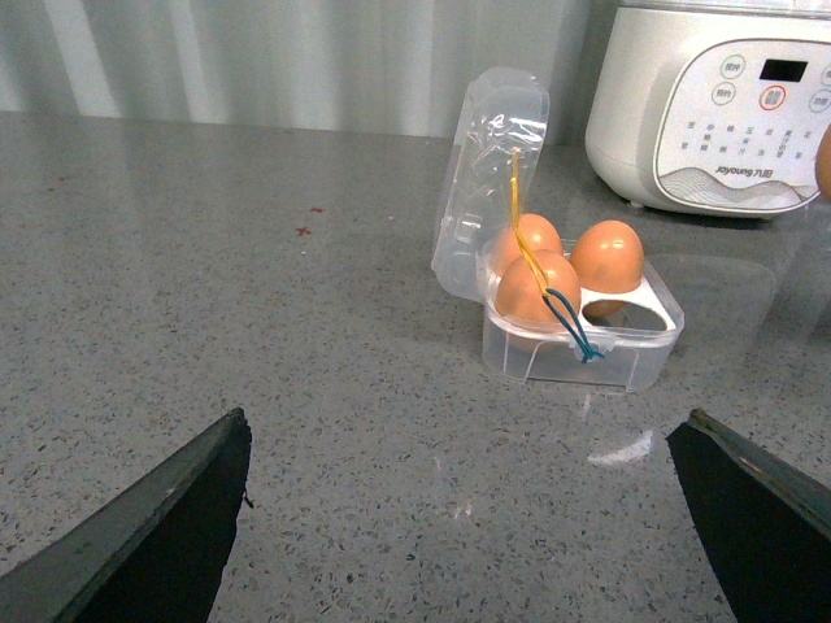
Looking down the gripper's axis, the fingertips are behind the box at pixel (x=578, y=357) by 131 millimetres.
In this image, the box at pixel (x=578, y=357) sits on the gripper's right.
